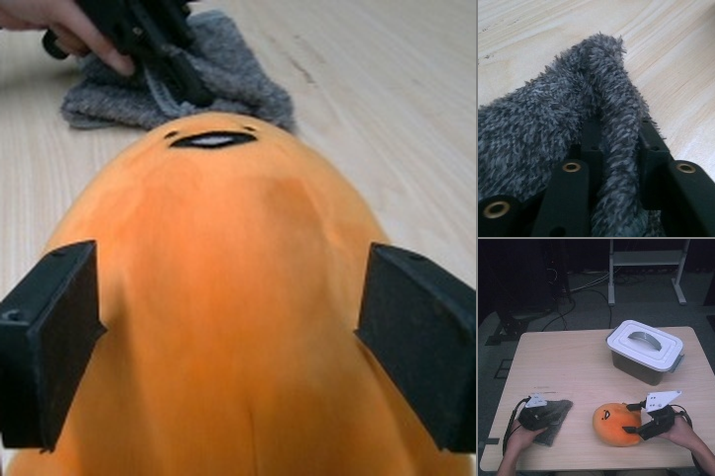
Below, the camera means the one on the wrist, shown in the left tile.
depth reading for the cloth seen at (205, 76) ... 30 centimetres
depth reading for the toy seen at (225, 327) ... 10 centimetres
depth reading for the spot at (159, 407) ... 9 centimetres
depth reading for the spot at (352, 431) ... 9 centimetres
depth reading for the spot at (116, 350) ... 9 centimetres
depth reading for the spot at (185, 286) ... 10 centimetres
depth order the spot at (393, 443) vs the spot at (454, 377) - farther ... the spot at (393, 443)
